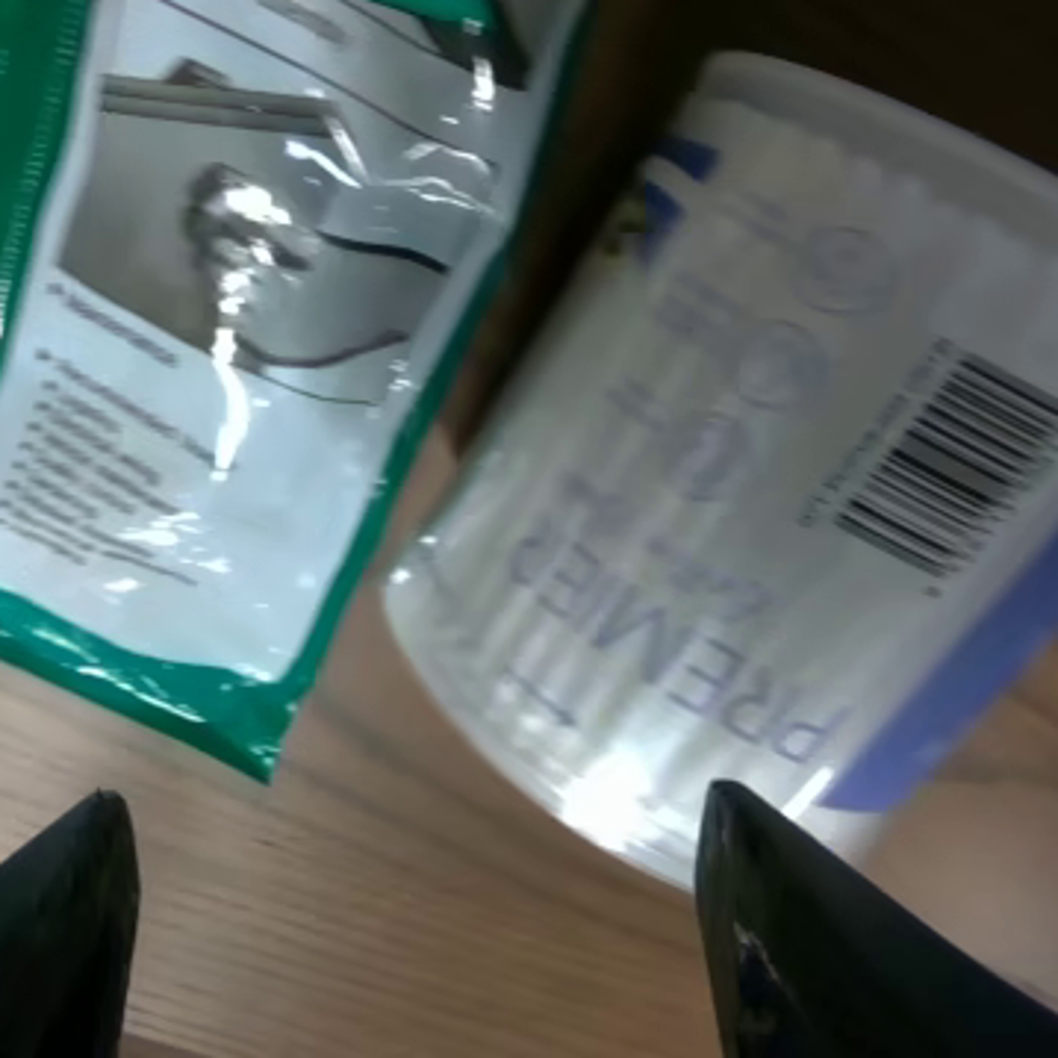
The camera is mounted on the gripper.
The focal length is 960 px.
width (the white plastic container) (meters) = 0.067
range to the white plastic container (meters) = 0.094
